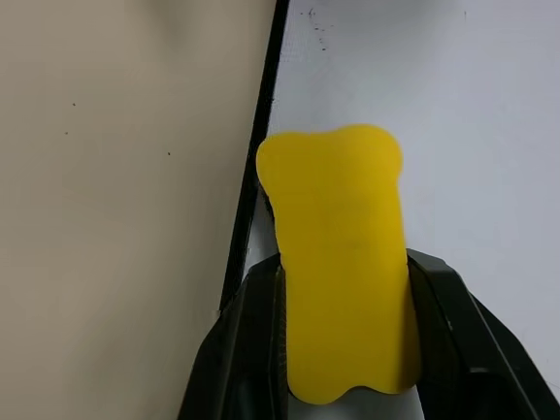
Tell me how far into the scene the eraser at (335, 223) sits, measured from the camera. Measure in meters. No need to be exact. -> Approx. 0.09 m
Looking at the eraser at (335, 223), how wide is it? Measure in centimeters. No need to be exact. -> Approx. 3 cm
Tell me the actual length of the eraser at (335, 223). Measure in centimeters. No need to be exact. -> Approx. 6 cm
